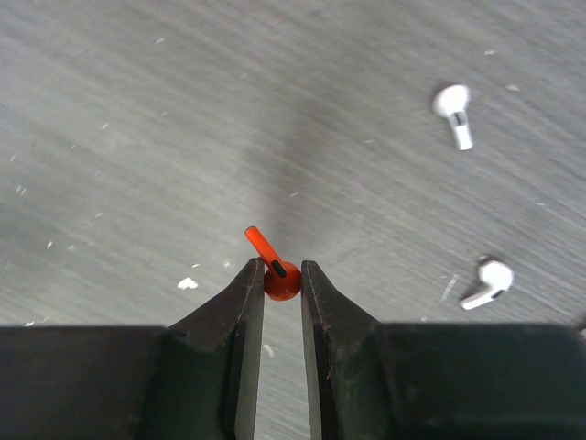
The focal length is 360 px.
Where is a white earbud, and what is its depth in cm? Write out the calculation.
Location: (497, 277)
Edge pixels: (480, 305), (502, 262)
Size in pixels = √((502 − 480)² + (305 − 262)²) = 48 px
Real size ≈ 2.7 cm
Depth = focal length × real size / size in pixels = 360 × 2.7 / 48 = 20.3 cm
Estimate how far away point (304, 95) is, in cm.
18.3
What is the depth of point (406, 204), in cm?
19.6
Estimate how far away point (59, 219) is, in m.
0.203
